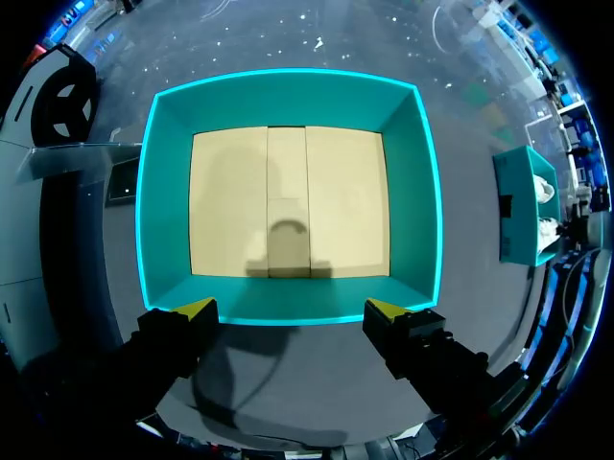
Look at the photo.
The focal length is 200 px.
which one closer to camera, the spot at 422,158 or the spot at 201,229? spot at 422,158
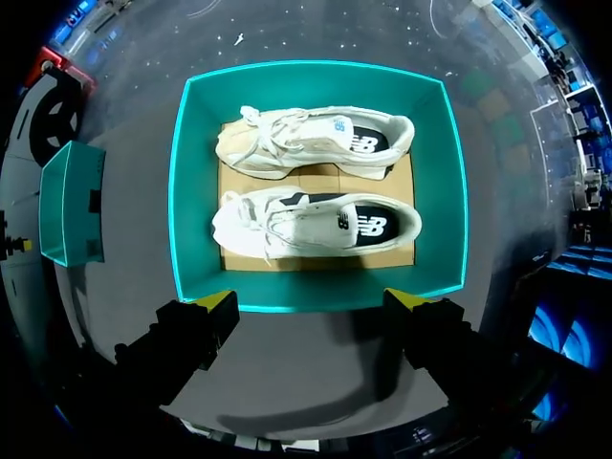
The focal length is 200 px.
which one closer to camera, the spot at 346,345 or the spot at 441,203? spot at 441,203
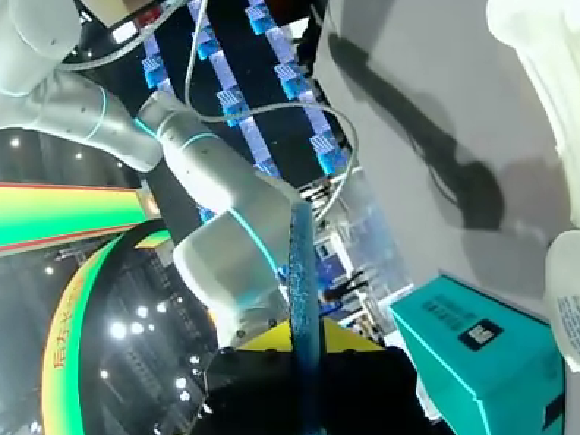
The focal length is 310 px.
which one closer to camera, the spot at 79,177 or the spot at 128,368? spot at 128,368
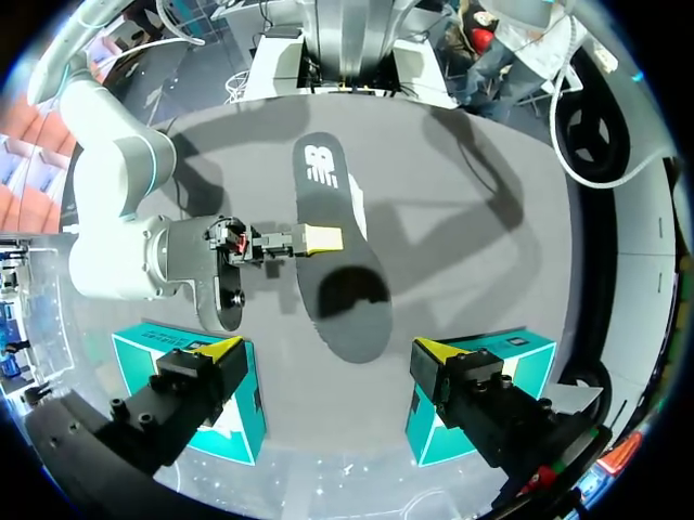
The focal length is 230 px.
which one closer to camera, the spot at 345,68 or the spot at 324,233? spot at 324,233
